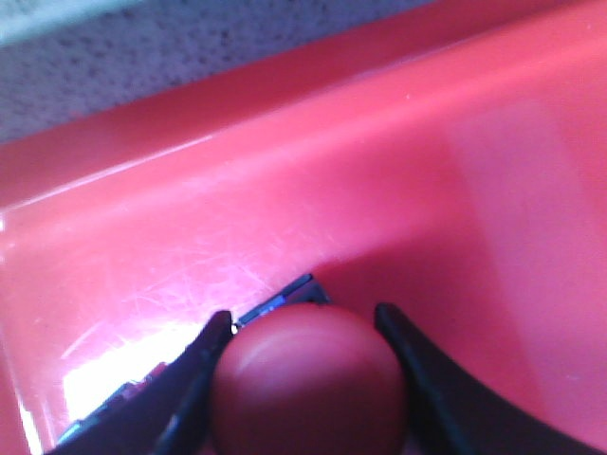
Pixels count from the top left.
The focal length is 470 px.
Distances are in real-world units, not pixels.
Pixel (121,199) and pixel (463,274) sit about 0.124 m from each other.
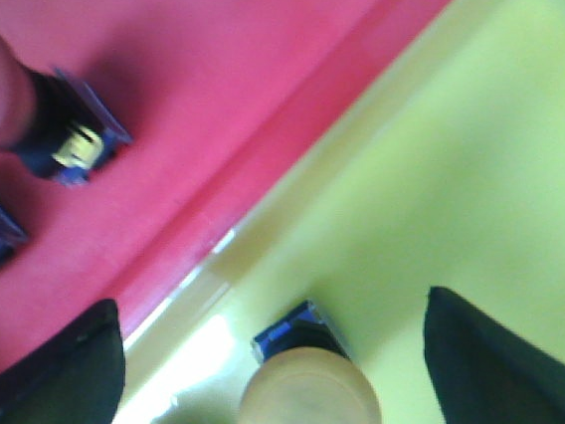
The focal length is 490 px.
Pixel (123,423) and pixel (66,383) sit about 0.139 m from each other.
